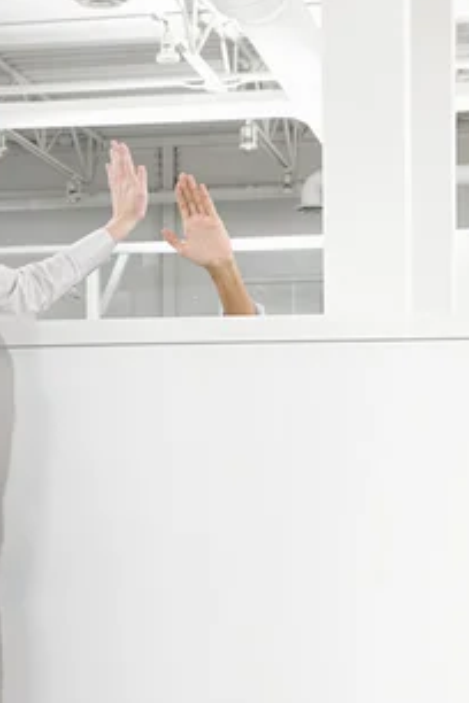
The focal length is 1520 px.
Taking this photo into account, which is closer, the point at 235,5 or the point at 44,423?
the point at 44,423

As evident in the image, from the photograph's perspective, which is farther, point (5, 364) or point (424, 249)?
point (424, 249)

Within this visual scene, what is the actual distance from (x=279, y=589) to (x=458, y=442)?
15.8 inches

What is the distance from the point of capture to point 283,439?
8.62ft

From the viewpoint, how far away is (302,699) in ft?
8.51

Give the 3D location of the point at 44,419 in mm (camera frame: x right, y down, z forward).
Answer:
(-337, 121, 2707)

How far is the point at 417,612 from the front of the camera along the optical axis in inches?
101

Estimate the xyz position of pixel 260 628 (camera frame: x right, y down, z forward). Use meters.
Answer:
(0.05, 0.48, 2.61)

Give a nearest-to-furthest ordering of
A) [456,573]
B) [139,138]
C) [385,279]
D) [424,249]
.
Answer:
1. [456,573]
2. [385,279]
3. [424,249]
4. [139,138]

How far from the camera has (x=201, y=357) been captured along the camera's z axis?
266 cm

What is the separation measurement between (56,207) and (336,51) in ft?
35.2

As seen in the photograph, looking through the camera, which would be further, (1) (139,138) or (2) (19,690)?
(1) (139,138)

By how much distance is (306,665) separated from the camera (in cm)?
260

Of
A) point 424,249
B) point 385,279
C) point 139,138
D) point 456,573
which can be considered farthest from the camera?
point 139,138

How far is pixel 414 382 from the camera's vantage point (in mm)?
2592

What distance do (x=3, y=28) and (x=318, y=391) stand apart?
8178 millimetres

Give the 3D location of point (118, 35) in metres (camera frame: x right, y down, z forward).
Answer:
(-0.78, -2.12, 10.47)

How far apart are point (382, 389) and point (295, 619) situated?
42cm

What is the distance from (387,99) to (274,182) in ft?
34.2

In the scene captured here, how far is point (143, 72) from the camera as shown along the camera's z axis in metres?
11.2

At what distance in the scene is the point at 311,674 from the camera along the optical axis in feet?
8.52

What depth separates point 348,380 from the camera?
261 centimetres

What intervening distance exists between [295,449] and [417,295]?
7.07 ft
